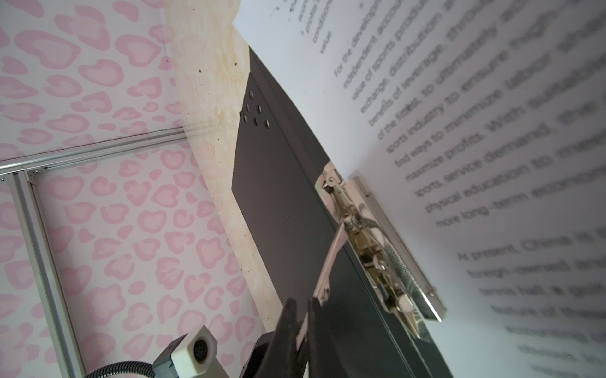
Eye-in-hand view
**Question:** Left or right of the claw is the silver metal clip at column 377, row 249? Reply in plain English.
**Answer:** With the gripper as reference, the silver metal clip at column 377, row 249 sits to the right.

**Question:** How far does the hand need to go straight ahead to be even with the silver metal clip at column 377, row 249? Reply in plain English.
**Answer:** The approach depth from the fingertips to the silver metal clip at column 377, row 249 is about 2.1 centimeters.

